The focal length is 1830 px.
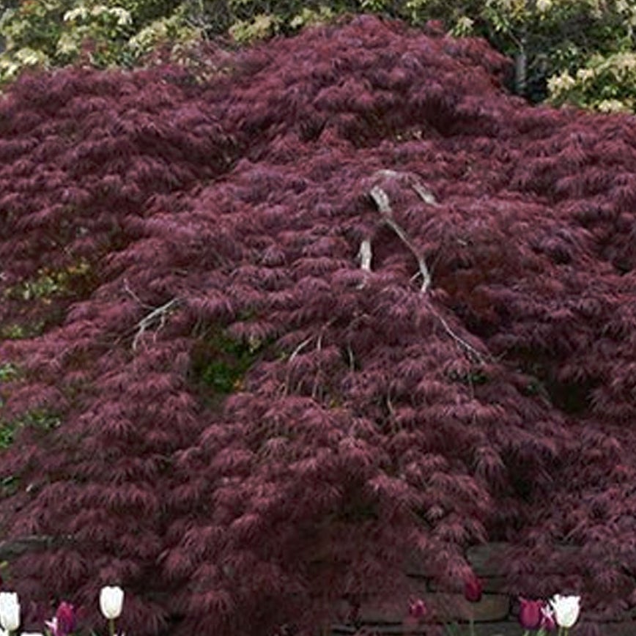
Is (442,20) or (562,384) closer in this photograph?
(562,384)

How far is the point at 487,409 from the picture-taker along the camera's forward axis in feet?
20.0

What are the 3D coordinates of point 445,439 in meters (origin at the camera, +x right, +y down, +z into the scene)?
(0.42, 0.40, 6.07)

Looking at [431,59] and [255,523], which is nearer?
[255,523]

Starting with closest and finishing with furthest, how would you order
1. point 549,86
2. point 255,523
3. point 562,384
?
1. point 255,523
2. point 562,384
3. point 549,86

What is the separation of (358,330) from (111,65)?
4213mm

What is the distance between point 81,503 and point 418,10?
520 centimetres

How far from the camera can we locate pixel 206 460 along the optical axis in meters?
6.11

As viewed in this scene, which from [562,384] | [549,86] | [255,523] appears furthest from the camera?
[549,86]

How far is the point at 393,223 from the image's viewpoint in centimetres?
656

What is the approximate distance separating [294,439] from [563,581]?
1213 mm

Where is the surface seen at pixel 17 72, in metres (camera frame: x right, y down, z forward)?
(-1.78, -1.46, 10.94)

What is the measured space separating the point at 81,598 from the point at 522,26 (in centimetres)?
549

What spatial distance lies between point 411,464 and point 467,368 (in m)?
0.44

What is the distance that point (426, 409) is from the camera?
6032mm

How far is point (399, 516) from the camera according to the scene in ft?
19.7

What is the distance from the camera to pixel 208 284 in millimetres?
6435

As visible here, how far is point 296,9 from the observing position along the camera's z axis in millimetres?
10947

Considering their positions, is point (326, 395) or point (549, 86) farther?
point (549, 86)

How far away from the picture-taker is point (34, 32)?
11557mm

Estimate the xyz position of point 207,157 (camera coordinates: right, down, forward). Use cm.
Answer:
(-45, -66, 753)

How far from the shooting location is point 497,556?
666cm

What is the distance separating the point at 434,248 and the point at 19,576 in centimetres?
187
